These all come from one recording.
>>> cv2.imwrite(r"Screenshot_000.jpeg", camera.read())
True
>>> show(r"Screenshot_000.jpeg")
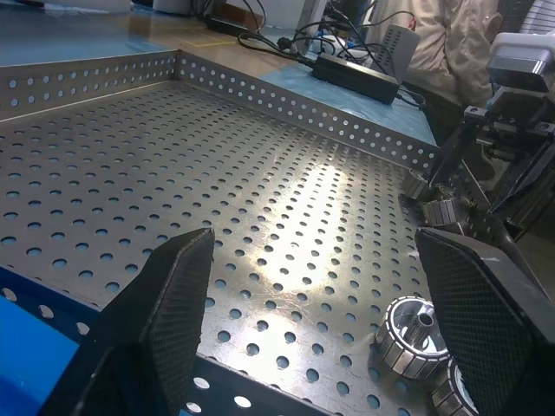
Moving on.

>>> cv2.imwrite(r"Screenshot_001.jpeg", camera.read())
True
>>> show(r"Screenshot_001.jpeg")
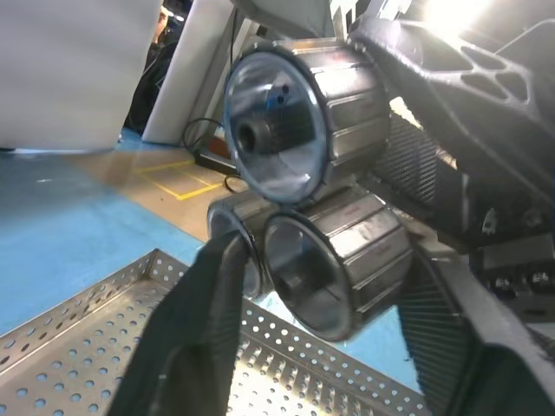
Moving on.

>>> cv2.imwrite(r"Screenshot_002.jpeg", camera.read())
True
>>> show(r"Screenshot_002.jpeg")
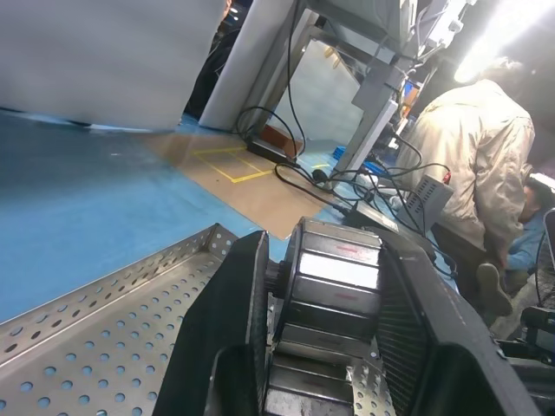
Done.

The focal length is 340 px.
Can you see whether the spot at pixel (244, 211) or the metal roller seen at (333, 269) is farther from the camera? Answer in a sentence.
Of the spot at pixel (244, 211) and the metal roller seen at (333, 269), the more distant from the viewpoint is the spot at pixel (244, 211).
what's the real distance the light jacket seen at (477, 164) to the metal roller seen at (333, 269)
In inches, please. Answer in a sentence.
A string stretched from the light jacket seen at (477, 164) to the metal roller seen at (333, 269) would measure 55.8 in.
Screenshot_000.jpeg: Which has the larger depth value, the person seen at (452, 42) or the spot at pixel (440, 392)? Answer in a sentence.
Of the pair the person seen at (452, 42) and the spot at pixel (440, 392), the one farther out is the person seen at (452, 42).
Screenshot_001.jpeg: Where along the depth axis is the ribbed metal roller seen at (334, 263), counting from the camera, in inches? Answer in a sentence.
The range from the camera to the ribbed metal roller seen at (334, 263) is 2.9 in.
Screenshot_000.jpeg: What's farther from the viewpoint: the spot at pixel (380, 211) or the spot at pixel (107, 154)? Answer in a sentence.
Of the spot at pixel (380, 211) and the spot at pixel (107, 154), the camera is farther from the spot at pixel (380, 211).
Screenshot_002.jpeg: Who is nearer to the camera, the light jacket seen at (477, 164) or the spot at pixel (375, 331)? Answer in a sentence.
Between the light jacket seen at (477, 164) and the spot at pixel (375, 331), the one more in the foreground is the spot at pixel (375, 331).
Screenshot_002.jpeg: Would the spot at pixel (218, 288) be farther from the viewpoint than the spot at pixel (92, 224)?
no
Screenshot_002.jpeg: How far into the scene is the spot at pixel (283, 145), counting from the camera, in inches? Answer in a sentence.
Measured from the camera, the spot at pixel (283, 145) is 40.1 in away.
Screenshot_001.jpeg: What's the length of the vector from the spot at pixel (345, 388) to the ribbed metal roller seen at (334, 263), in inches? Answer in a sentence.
The estimated distance from the ribbed metal roller seen at (334, 263) to the spot at pixel (345, 388) is 14.2 in.
